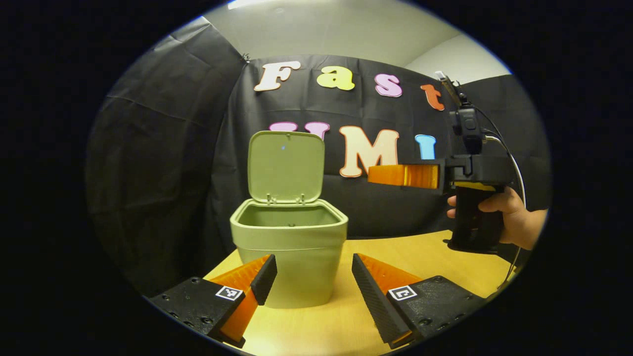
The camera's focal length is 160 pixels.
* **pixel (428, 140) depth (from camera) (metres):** 0.715
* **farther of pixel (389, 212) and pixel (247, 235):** pixel (389, 212)
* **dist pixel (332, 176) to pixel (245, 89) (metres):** 0.820
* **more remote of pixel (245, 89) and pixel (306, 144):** pixel (245, 89)
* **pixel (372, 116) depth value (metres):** 0.761
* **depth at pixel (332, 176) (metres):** 0.785
